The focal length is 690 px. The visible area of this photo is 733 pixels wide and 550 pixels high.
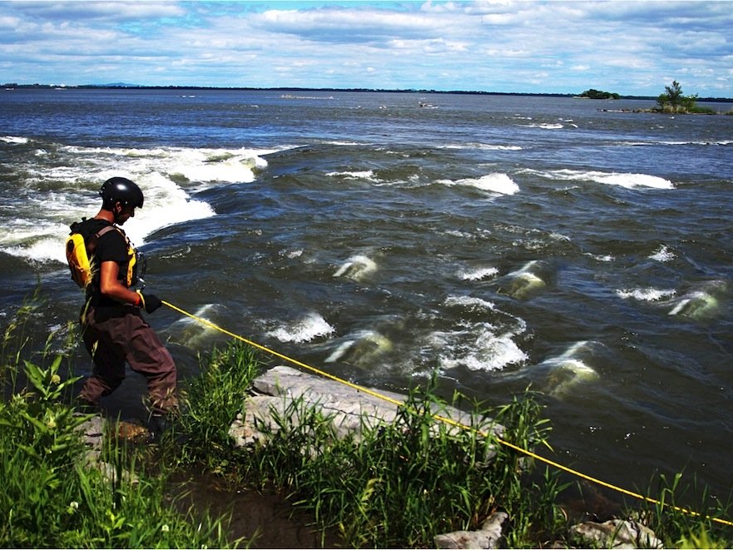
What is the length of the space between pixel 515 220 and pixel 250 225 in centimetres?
641

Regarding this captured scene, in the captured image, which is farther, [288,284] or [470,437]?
[288,284]

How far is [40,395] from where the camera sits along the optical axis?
441 cm

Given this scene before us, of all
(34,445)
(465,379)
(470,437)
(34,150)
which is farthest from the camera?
(34,150)

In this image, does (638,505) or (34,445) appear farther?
(638,505)

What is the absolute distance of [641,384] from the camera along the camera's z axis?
8330mm

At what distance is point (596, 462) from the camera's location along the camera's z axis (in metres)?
6.59

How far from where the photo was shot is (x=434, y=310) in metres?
10.4

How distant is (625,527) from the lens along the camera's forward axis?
4.73m

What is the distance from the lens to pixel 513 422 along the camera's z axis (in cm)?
521

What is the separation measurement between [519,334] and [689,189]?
1686cm

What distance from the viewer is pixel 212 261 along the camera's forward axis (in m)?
12.7

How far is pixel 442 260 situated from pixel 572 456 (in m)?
6.95

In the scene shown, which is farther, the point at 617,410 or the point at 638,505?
the point at 617,410

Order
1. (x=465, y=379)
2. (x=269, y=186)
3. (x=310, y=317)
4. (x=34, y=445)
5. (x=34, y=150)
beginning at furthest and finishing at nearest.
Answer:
1. (x=34, y=150)
2. (x=269, y=186)
3. (x=310, y=317)
4. (x=465, y=379)
5. (x=34, y=445)

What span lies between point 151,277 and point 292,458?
728 centimetres

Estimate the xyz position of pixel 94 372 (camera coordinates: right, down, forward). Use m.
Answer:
(-2.38, 0.85, 6.01)

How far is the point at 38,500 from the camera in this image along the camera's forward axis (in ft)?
12.3

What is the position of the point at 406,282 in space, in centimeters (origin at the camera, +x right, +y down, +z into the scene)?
(68, 13, 1183)

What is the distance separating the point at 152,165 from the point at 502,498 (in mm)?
22903

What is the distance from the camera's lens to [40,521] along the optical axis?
3729 millimetres

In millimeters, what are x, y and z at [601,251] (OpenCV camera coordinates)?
(4817, -477, 14302)

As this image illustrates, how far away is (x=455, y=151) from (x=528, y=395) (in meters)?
27.3
